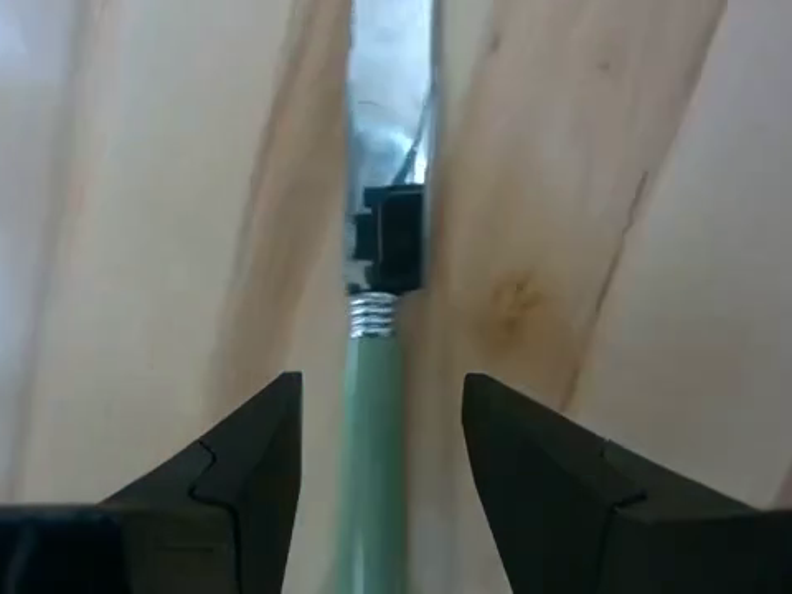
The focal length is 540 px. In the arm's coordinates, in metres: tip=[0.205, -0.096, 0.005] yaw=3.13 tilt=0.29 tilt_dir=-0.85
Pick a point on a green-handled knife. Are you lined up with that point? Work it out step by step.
Green-handled knife: pixel (373, 413)
Going straight down, the gripper lands at: (392, 376)
Gap right in the image: about -0.004 m
Gap up in the image: about -0.009 m
Image right, in the arm's axes = (cos(yaw), sin(yaw)) = (cos(3.13), sin(3.13)) = (-1.000, 0.012)
Image up, in the arm's axes = (-sin(yaw), cos(yaw)) = (-0.012, -1.000)
Move = gap right * image right + gap up * image up = -0.004 * (-1.000, 0.012) + (-0.009) * (-0.012, -1.000) = (0.004, 0.009) m
Target = tip + move = (0.205, -0.096) + (0.004, 0.009) = (0.209, -0.087) m
Length of the move = sqrt(0.004^2 + 0.009^2) = 0.010 m
Lined up (within 0.02 m)? 0.010 < 0.02, so yes
